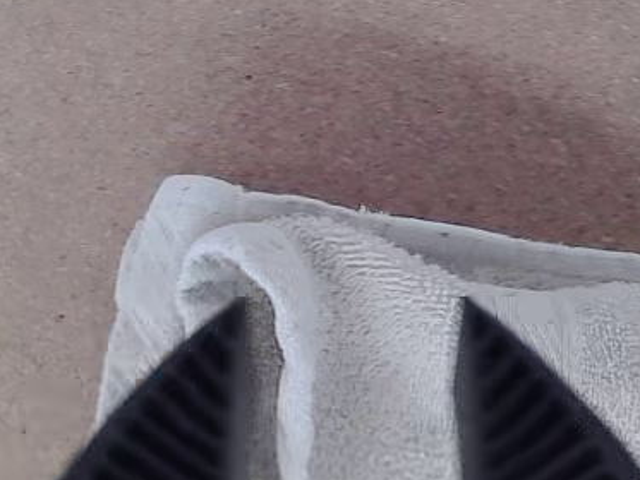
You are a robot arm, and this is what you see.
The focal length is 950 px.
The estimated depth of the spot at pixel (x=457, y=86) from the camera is 25.0cm.
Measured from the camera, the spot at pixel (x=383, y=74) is 25.2cm away.
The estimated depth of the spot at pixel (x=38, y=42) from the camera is 26.3cm.
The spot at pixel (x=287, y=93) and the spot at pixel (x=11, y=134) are 8.4cm apart.
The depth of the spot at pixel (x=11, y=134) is 26.4cm.
